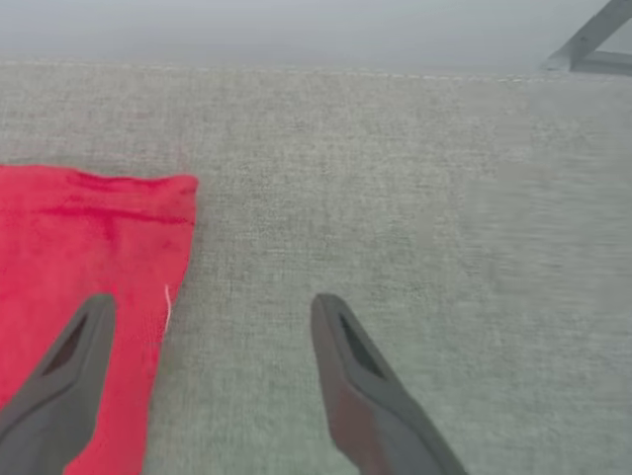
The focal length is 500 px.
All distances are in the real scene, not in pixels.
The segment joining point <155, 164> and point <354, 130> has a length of 3 inches.
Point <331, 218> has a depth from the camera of 7 inches.
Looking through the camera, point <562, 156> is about 9 inches away.
